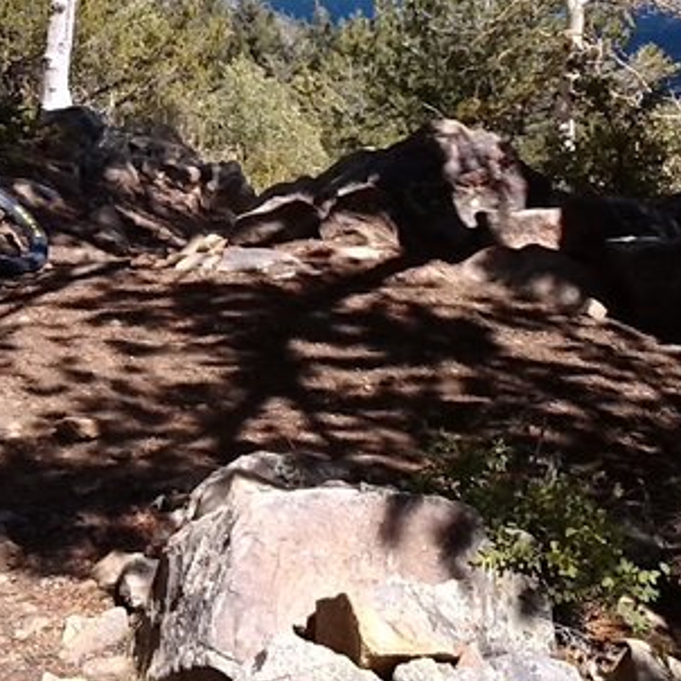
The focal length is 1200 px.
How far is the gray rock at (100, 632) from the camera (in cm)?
369.4
